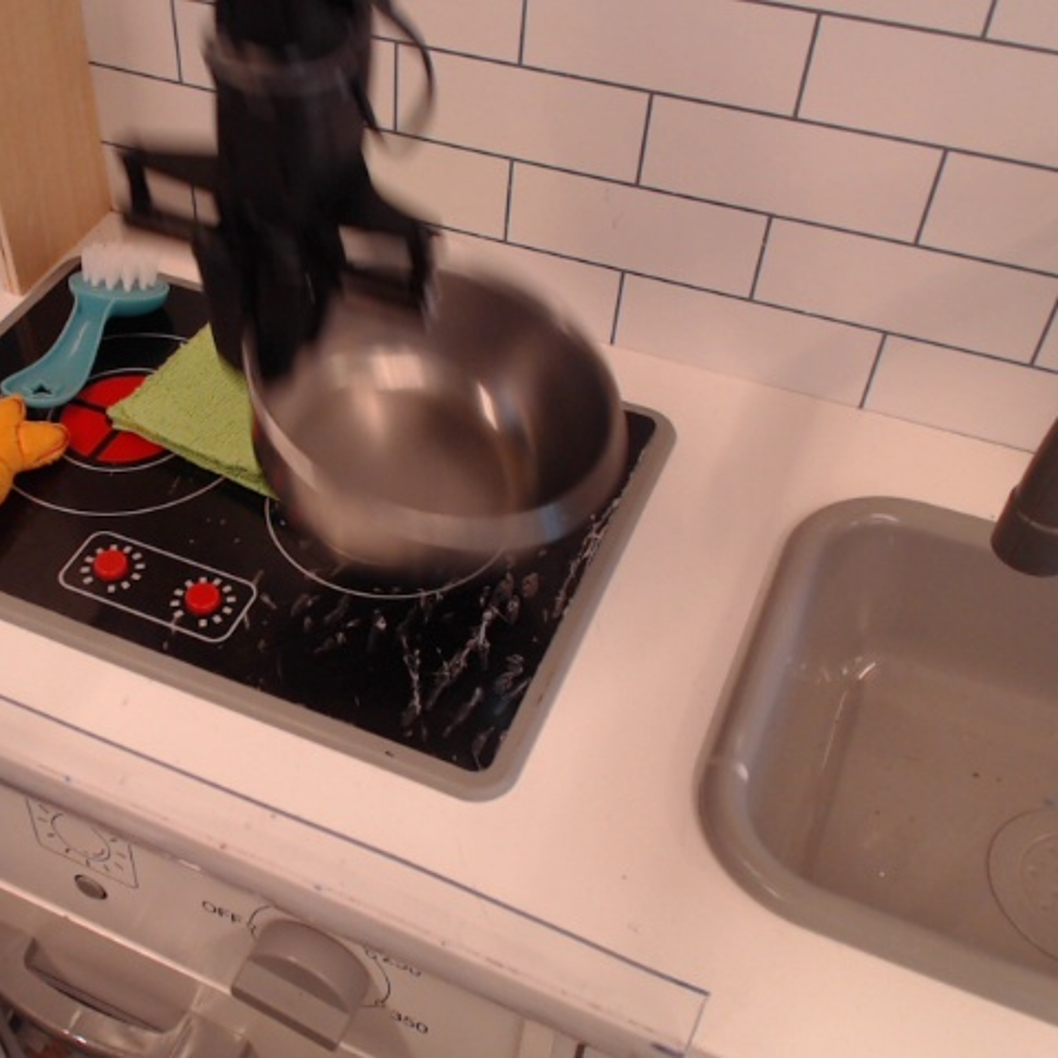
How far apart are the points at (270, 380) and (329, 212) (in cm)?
6.0
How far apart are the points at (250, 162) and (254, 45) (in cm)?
3.4
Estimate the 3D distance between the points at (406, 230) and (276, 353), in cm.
5.8
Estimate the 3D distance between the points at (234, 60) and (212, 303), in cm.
8.0
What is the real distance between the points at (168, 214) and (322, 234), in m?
0.057
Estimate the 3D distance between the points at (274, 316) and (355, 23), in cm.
9.1
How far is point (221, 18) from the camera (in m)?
0.348
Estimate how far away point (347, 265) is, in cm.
39.9
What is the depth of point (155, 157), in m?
0.398
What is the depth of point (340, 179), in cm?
39.8
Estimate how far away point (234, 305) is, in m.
0.412
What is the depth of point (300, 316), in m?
0.398
